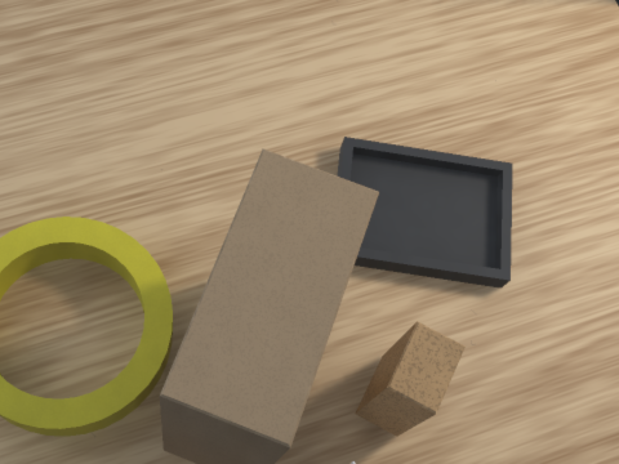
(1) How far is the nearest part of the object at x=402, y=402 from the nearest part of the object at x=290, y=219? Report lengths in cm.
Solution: 3.5 cm
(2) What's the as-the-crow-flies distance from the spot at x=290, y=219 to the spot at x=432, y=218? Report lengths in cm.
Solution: 17.6 cm
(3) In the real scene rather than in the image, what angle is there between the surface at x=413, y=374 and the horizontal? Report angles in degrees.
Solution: 0 deg
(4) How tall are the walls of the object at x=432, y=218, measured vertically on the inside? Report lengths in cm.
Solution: 0.8 cm
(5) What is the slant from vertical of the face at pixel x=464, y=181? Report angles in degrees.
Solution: 90 deg
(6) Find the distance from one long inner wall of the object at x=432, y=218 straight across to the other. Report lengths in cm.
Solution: 5.7 cm
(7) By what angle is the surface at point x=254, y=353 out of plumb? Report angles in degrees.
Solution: 90 deg
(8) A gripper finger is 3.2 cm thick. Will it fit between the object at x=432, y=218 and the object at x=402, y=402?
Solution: yes
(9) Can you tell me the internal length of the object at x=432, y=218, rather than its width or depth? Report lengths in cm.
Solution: 8.2 cm
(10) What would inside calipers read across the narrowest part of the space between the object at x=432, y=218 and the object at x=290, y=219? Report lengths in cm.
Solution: 2.4 cm
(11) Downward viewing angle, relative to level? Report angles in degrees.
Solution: 67 deg
